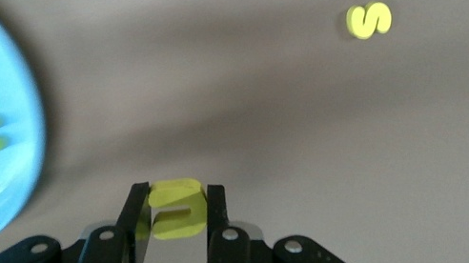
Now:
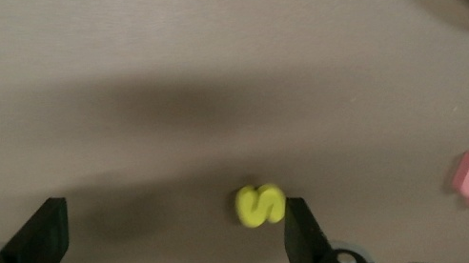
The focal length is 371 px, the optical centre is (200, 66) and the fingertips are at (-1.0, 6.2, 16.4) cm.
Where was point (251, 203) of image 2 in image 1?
[360, 17]
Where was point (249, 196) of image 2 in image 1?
[358, 11]
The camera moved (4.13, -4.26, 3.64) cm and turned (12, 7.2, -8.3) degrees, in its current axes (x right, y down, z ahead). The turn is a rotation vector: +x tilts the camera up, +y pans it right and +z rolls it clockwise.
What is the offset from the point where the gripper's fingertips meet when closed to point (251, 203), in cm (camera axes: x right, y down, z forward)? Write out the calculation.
In image 1: (360, 17)
Lens distortion: small
Corrected for the turn = (360, 17) rotated by (-12, -7.2, 8.3) degrees = (307, 115)
Shift in y = 115 - 203 = -88 px
Pixels from centre = 115 - 66 = 49 px
Depth = (focal length × move down - pixels from centre × move ahead) / shift = (371 × (-4.26) - 49 × 3.64) / (-88) = (-1580.46 - 178.36) / (-88) = -1758.82 / (-88) = 20.0 cm
Right of the camera = (x - centre x) × depth / focal length = (251 - 200) × 20.0 / 371 = 2.7 cm
Down from the camera = (y - centre y) × depth / focal length = (203 - 66) × 20.0 / 371 = 7.4 cm
From the fingertips = (right, down, depth) - fingertips = (2.7, 7.4, 20.0) - (-1.0, 6.2, 16.4) = (3.7, 1.2, 3.6) cm
Is that point where the fingertips would close? no
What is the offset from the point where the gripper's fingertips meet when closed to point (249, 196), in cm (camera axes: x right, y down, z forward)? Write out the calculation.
In image 1: (358, 11)
Lens distortion: small
Corrected for the turn = (358, 11) rotated by (-12, -7.2, 8.3) degrees = (306, 109)
Shift in y = 109 - 196 = -87 px
Pixels from centre = 109 - 66 = 43 px
Depth = (focal length × move down - pixels from centre × move ahead) / shift = (371 × (-4.26) - 43 × 3.64) / (-87) = (-1580.46 - 156.52) / (-87) = -1736.98 / (-87) = 20.0 cm
Right of the camera = (x - centre x) × depth / focal length = (249 - 200) × 20.0 / 371 = 2.6 cm
Down from the camera = (y - centre y) × depth / focal length = (196 - 66) × 20.0 / 371 = 7.0 cm
From the fingertips = (right, down, depth) - fingertips = (2.6, 7.0, 20.0) - (-1.0, 6.2, 16.4) = (3.6, 0.8, 3.6) cm
Is that point where the fingertips would close? no
